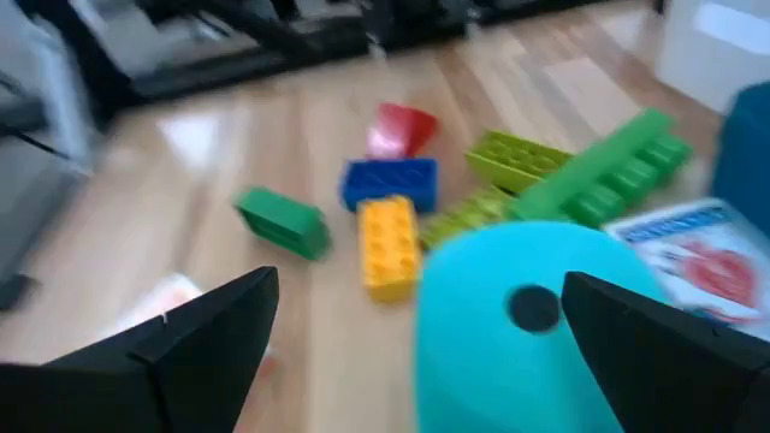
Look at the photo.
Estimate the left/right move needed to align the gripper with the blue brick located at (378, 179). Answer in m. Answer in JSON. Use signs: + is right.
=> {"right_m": -0.016}
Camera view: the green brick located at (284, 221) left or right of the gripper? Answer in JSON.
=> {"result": "left"}
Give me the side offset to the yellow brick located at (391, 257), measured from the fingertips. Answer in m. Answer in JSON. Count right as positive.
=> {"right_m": -0.007}
